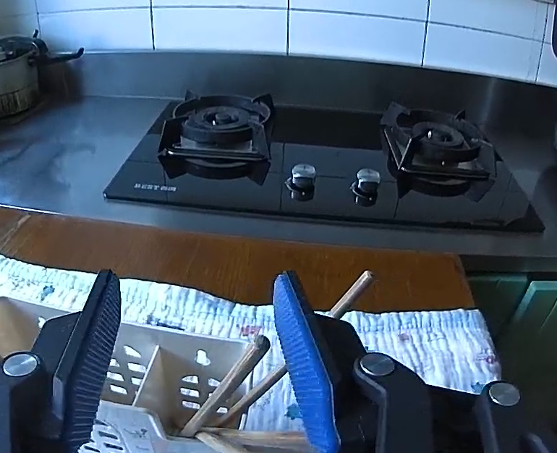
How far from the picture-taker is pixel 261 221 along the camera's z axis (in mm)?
663

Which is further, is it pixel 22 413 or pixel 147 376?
pixel 147 376

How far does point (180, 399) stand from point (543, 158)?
92.9 cm

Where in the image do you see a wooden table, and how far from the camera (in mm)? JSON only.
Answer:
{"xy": [195, 250], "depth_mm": 576}

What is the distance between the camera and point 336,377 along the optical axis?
8.7 cm

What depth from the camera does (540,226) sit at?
0.673m

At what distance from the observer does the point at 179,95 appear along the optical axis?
1033 millimetres

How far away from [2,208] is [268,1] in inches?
28.07

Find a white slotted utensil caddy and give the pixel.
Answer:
(166, 409)

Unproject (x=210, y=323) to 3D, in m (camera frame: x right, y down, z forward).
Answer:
(-0.071, 0.105, 0.469)

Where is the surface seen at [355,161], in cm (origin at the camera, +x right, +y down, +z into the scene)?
(14.7, -11.8, 82.6)

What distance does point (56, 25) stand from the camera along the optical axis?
37.81 inches

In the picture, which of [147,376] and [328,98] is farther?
[328,98]

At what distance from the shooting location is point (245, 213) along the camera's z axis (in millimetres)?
678

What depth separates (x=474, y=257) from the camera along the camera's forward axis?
2.043 feet

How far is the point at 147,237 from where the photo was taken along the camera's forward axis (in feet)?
1.931

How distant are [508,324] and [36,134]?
1.013 meters

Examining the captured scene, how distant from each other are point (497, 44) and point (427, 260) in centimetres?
66.9

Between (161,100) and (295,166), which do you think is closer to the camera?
(295,166)
